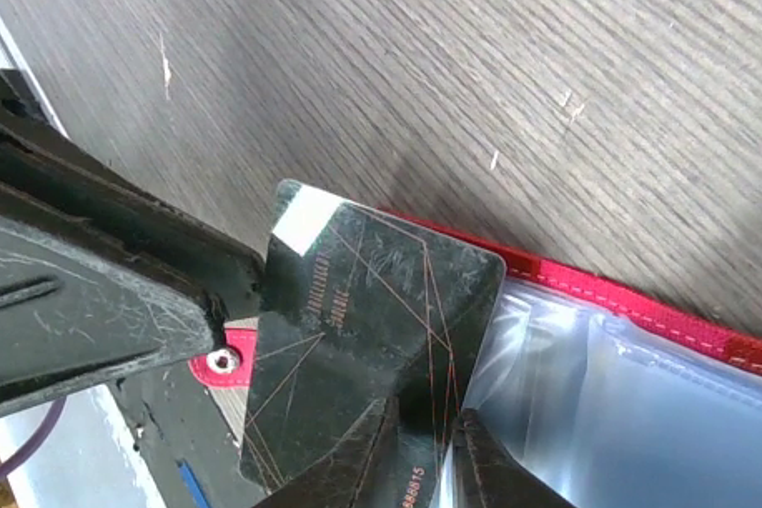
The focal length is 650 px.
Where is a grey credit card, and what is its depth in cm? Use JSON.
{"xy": [378, 305], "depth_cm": 14.4}
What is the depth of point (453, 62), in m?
0.142
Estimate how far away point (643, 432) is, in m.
0.119
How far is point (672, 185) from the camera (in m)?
0.113
